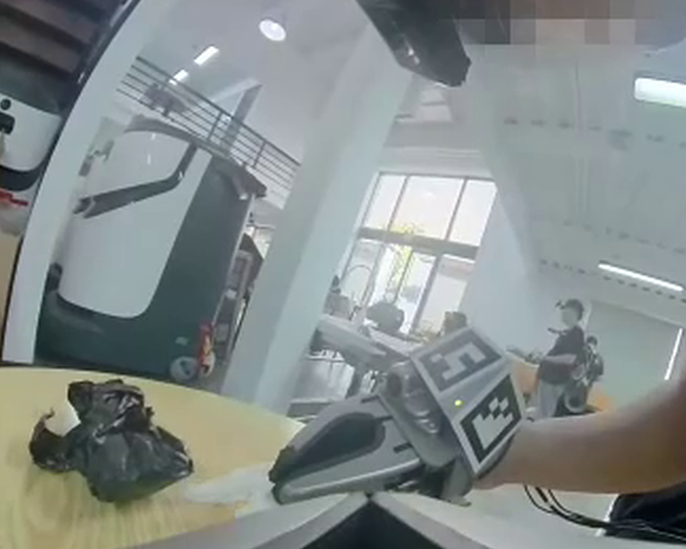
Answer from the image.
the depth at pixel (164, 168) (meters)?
About 1.232 m
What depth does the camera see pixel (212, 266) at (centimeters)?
About 143.8 cm
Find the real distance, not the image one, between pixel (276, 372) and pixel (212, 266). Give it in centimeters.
About 57.0 cm
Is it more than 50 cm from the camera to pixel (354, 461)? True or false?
False
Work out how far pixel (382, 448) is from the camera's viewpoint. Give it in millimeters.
About 200 mm
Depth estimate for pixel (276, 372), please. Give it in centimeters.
About 126.0 cm
